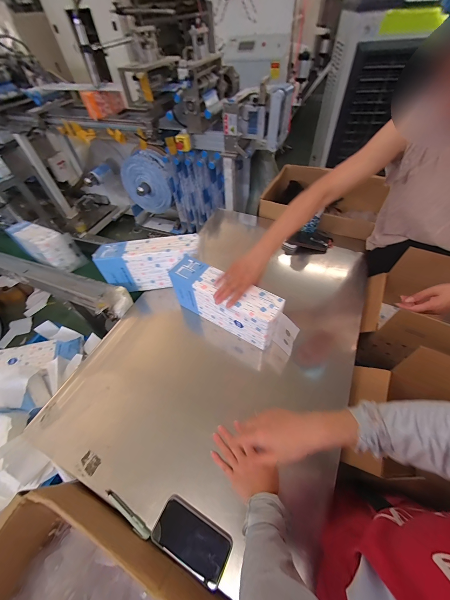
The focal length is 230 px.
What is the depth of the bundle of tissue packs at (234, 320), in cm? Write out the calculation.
Endpoints: (169, 272), (274, 325)
Actual size: about 35.6 cm
Size in the image = sqrt((274 - 169)^2 + (325 - 272)^2) = 118 px
Distance = focal length * actual size / size in the image = 230 * 35.6 / 118 = 69.4 cm
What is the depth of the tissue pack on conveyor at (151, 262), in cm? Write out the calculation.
Endpoints: (92, 260), (197, 246)
Actual size: about 37.2 cm
Size in the image = sqrt((197 - 92)^2 + (260 - 246)^2) = 106 px
Distance = focal length * actual size / size in the image = 230 * 37.2 / 106 = 80.7 cm
